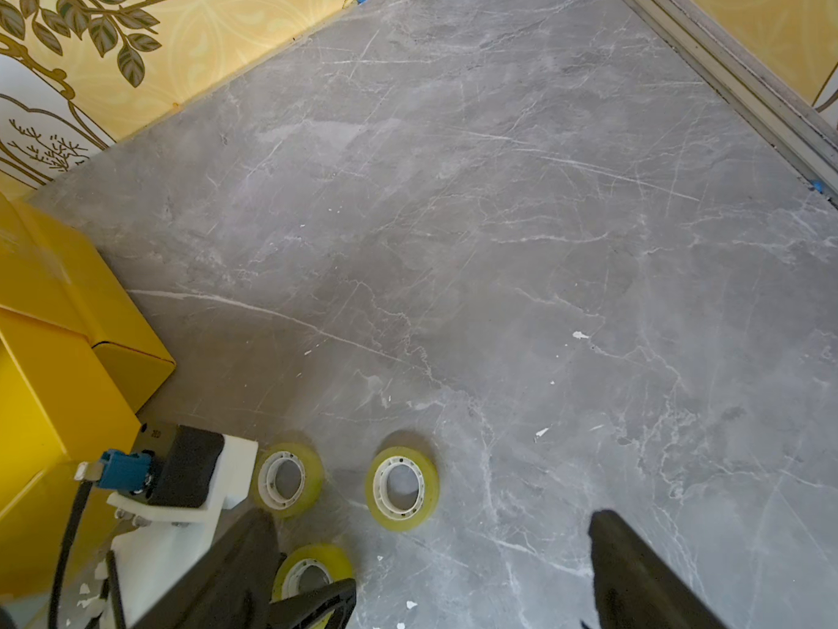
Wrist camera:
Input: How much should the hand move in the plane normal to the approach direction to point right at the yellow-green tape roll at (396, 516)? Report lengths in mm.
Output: Move the gripper 19 millimetres left and 148 millimetres down.
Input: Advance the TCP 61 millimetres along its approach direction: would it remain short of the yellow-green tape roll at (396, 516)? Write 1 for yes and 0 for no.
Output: 1
